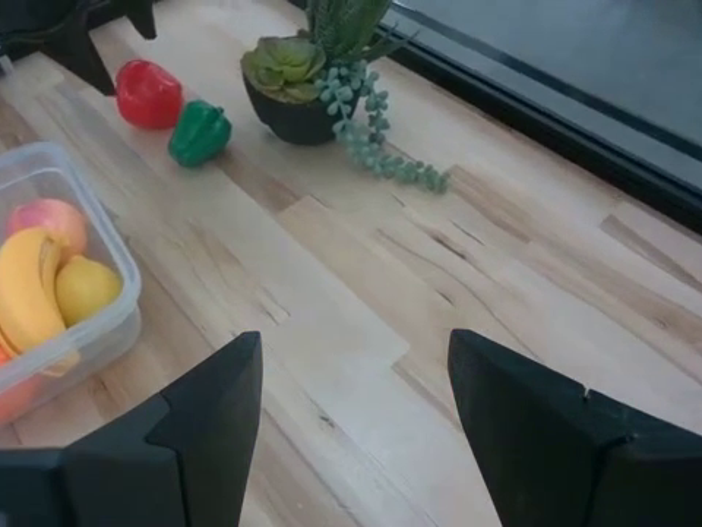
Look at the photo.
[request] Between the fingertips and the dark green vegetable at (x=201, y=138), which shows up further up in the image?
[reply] the dark green vegetable at (x=201, y=138)
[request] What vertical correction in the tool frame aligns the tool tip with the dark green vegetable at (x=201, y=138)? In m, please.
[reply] up 0.018 m
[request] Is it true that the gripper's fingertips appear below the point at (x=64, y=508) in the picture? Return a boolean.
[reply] false
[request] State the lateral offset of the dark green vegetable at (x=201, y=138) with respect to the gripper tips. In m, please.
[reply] left 0.101 m
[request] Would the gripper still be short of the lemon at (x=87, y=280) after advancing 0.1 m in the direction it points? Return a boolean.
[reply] true
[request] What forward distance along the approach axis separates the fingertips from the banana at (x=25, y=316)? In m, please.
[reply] ~0.146 m
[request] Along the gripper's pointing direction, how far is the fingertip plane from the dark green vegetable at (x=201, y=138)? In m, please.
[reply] ~0.302 m
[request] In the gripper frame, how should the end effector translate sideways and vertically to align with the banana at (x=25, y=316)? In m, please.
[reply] left 0.174 m; down 0.066 m
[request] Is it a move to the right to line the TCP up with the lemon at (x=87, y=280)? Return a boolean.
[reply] false
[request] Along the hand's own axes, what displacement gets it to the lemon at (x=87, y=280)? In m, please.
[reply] left 0.152 m; down 0.056 m; forward 0.178 m
